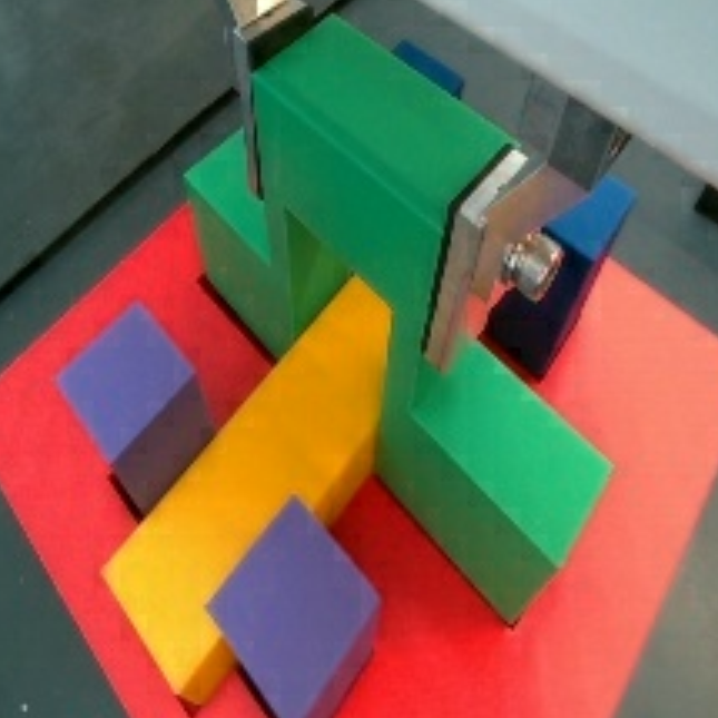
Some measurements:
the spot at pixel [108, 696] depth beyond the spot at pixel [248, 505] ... 4.9 centimeters
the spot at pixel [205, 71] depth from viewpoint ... 34.8 centimeters
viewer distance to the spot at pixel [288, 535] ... 13.1 centimeters
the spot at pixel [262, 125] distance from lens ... 14.4 centimeters
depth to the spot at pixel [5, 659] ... 21.3 centimeters
